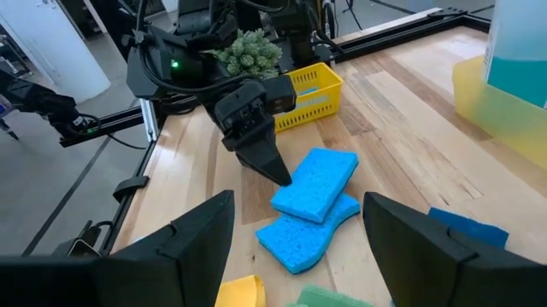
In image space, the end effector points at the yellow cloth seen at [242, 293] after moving down.
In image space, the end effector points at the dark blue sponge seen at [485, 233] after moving down.
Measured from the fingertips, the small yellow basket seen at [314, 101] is 0.369m away.
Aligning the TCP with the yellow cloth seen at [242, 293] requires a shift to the left.
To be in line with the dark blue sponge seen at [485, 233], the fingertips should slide 0.176m right.
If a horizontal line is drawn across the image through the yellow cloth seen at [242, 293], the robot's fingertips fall above it.
